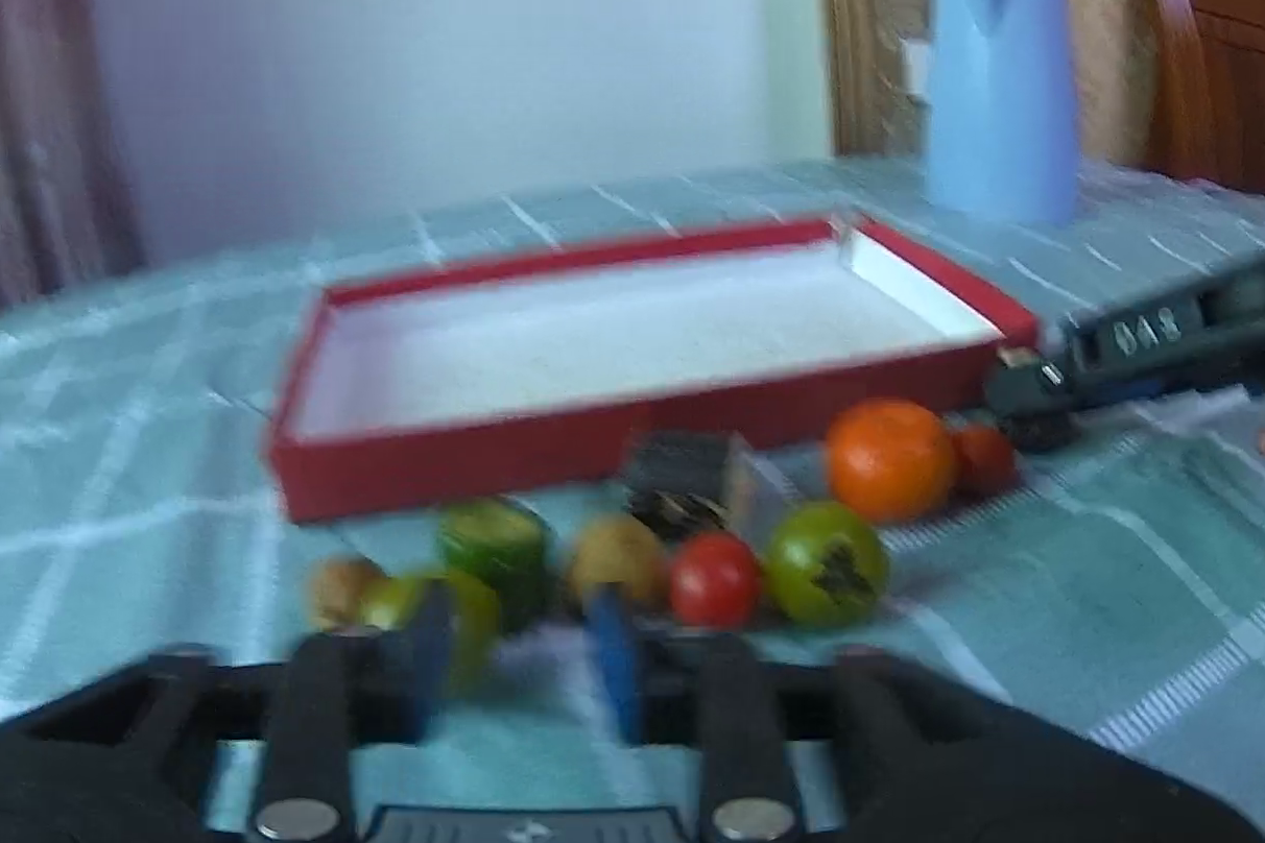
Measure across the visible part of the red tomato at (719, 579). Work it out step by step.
True size ≈ 2.4 cm
Endpoints: (671, 576), (761, 582)
Size in pixels = √((761 − 671)² + (582 − 576)²) = 90 px
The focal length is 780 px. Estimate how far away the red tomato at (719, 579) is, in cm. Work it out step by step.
Depth = focal length × true size / size in pixels = 780 × 2.4 / 90 = 20.8 cm
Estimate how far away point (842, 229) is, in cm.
44.7
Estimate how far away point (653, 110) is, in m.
1.188
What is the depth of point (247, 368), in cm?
42.4
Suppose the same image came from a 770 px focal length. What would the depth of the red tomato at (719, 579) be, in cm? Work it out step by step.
Depth = focal length × true size / size in pixels = 770 × 2.4 / 90 = 20.5 cm
